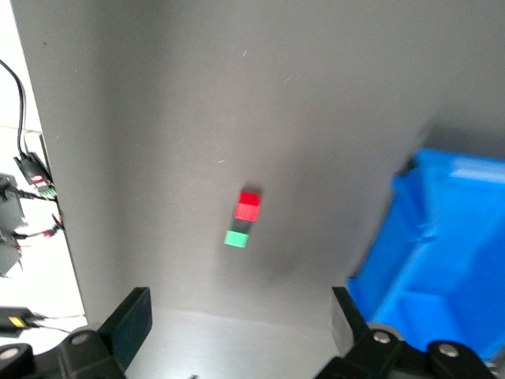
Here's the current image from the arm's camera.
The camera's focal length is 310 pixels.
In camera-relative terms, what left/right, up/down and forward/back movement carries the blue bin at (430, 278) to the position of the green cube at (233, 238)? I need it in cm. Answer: left 42.4; up 9.7; back 6.2
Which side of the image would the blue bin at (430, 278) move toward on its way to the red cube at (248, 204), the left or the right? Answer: left
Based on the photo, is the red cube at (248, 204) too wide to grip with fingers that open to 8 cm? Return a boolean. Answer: False
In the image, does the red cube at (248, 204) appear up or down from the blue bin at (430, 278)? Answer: up
